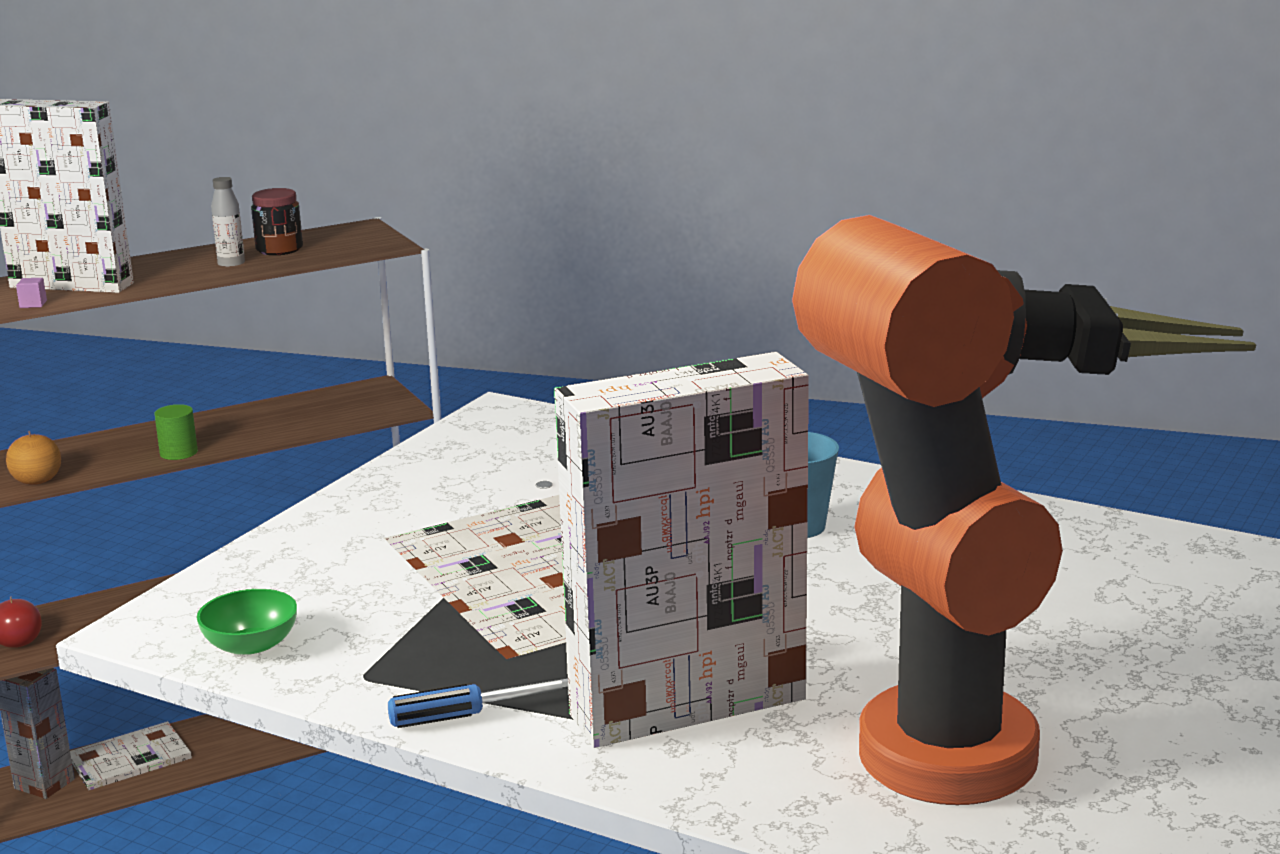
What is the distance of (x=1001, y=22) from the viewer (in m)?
4.320

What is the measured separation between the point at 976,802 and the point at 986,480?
0.259m

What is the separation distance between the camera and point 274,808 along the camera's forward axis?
10.301ft

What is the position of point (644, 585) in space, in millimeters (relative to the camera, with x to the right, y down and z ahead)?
(4, 127, 1499)

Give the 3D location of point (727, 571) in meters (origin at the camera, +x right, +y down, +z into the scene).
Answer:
(0.071, 0.118, 1.524)

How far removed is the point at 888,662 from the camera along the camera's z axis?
5.441 feet

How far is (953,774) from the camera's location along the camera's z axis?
1435 mm

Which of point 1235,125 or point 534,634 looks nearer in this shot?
point 534,634

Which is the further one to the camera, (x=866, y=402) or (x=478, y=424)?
(x=478, y=424)

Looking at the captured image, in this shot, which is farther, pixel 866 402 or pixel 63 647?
pixel 63 647

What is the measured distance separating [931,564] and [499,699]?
16.42 inches

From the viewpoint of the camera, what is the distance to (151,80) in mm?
5063

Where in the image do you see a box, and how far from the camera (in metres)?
(684, 544), 1.500 metres

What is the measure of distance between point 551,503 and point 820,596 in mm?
348

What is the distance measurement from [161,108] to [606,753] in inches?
155.16

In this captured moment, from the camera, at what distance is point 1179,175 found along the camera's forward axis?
4325mm

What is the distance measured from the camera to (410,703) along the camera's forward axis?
5.136 feet

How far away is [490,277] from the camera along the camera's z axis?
4969mm
